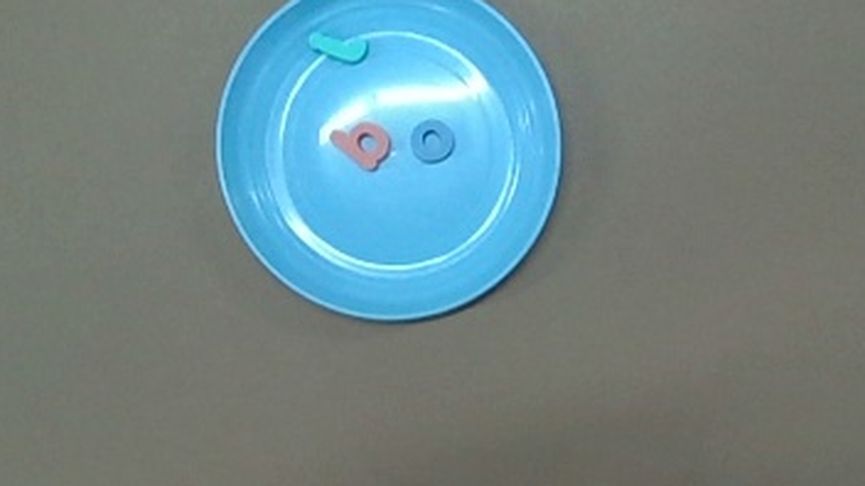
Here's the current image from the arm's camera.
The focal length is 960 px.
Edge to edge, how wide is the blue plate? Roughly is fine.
197 mm
